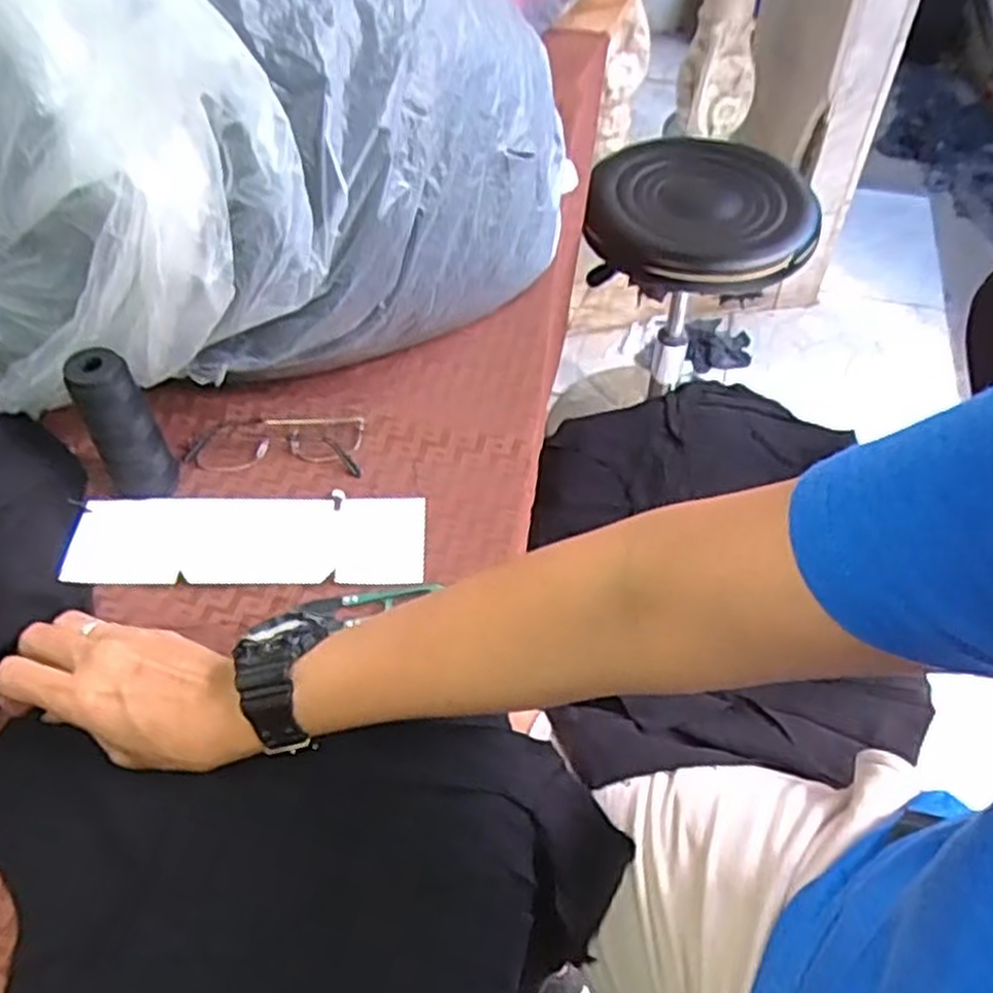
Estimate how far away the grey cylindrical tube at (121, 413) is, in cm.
53.6
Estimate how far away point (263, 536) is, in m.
0.551
